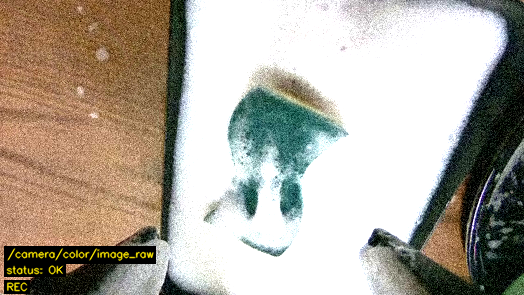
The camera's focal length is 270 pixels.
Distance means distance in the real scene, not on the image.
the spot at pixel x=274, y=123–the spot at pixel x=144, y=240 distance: 4 in
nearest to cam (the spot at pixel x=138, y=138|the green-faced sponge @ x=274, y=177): the green-faced sponge @ x=274, y=177
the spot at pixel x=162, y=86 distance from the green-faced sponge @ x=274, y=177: 4 in
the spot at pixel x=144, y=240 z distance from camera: 4 in
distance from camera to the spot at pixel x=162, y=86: 8 in
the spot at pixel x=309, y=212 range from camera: 8 in
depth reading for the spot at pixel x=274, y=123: 7 in
